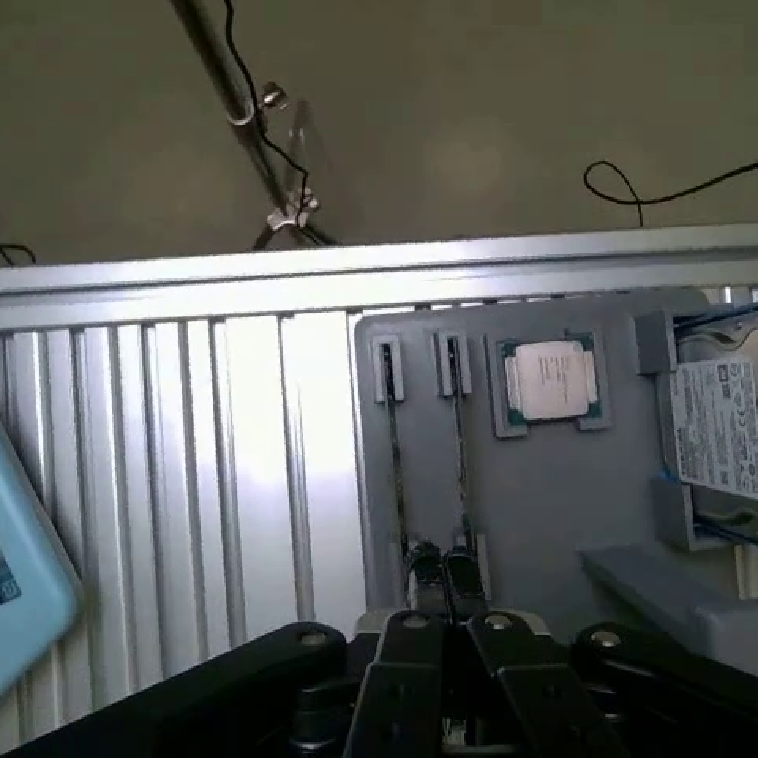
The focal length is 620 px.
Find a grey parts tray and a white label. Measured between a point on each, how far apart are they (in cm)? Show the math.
Grey parts tray: pixel (556, 488), depth: about 34.8 cm
White label: pixel (717, 441), depth: about 28.7 cm
Difference in the image plane: about 6.7 cm
Depth difference = 34.8 - 28.7 = 6.1 cm
Distance = sqrt(difference in the image plane^2 + depth difference^2) = sqrt(6.7^2 + 6.1^2) = 9.1 cm
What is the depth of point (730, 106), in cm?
124.1
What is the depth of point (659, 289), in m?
0.362
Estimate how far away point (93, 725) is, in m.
0.077
